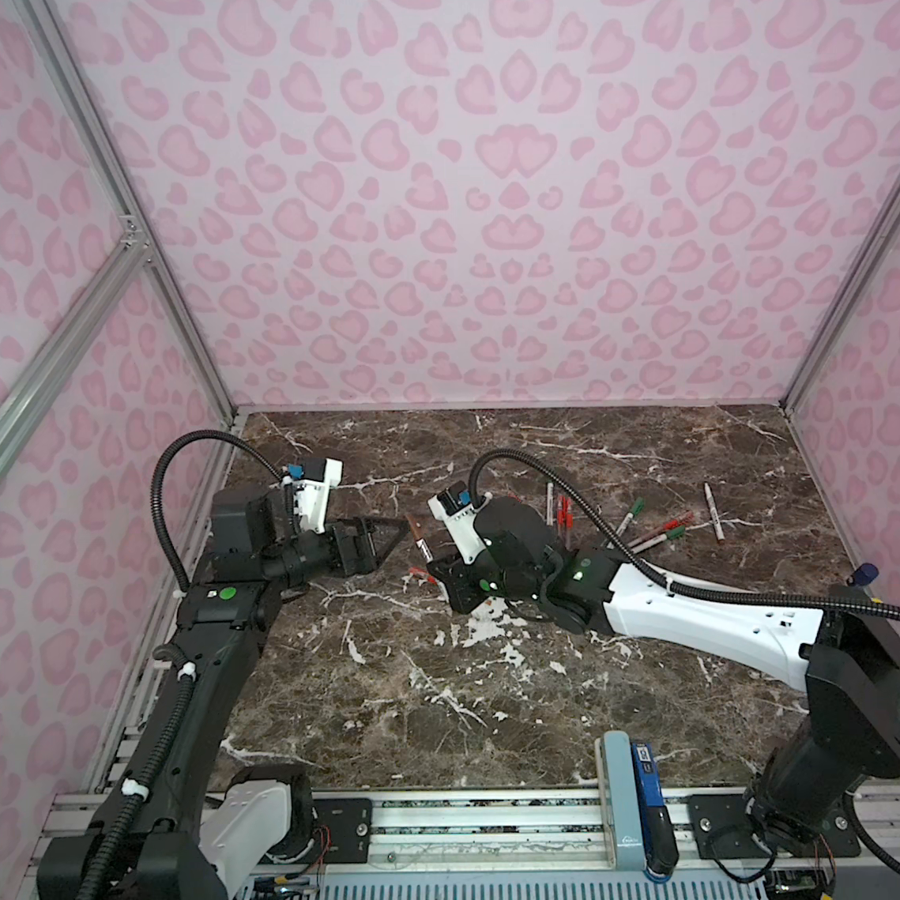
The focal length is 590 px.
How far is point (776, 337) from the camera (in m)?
1.149
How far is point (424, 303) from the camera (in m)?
1.085
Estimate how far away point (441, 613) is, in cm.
94.3
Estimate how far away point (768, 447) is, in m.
1.159
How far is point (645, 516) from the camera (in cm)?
105.9
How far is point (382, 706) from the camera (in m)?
0.853
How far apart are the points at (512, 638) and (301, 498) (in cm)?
41.1
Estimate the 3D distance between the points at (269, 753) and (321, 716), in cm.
7.9
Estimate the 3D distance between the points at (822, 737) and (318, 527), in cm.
52.8
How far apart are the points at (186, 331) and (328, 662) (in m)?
0.651
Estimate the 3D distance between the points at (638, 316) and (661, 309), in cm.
4.2
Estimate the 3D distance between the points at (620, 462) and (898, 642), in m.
0.678
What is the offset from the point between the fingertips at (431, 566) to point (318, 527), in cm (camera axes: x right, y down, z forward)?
-12.3, -6.5, -10.9
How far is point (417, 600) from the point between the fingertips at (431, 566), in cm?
18.5
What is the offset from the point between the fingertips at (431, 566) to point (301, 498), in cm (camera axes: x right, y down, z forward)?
-14.6, -9.7, -9.6
